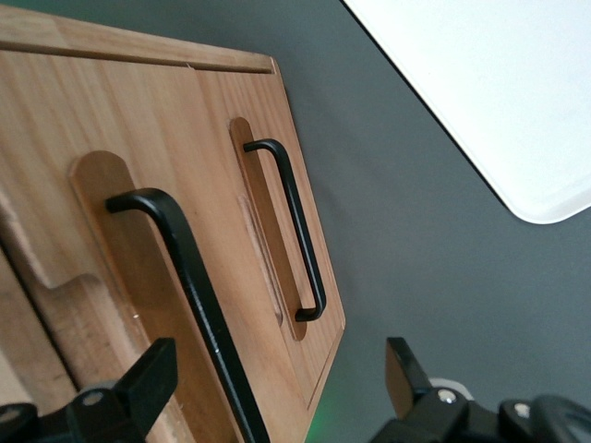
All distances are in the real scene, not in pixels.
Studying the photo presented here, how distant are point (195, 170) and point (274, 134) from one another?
14.0 cm

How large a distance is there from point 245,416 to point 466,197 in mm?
305

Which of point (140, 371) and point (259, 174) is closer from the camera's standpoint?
point (140, 371)

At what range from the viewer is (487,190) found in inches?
14.24

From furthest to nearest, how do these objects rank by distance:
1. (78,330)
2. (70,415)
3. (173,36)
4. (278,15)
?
(173,36) → (278,15) → (78,330) → (70,415)

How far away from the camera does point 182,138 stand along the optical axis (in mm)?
220

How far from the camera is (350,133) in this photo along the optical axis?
1.274ft

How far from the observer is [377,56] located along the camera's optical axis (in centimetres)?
35.2

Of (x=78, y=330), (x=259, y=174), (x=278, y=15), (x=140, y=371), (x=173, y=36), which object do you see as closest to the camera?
(x=140, y=371)

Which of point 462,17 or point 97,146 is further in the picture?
point 462,17

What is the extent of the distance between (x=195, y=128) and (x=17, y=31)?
0.105 m

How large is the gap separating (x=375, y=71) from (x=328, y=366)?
1.052 feet

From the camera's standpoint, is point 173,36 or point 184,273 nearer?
point 184,273

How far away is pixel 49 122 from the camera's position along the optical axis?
0.145m

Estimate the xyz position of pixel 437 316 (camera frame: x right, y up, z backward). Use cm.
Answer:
(16.6, -11.4, -42.9)

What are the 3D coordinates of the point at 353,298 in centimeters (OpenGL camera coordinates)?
(6.9, -10.0, -46.2)

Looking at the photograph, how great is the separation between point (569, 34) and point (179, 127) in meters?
0.326

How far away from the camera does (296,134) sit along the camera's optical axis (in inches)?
16.14

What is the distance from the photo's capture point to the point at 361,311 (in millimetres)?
464

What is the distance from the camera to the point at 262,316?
0.914 ft

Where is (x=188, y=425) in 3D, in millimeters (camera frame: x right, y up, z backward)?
(-57, -105, -183)

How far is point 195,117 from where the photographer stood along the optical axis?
0.236 meters

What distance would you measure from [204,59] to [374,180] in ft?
0.716
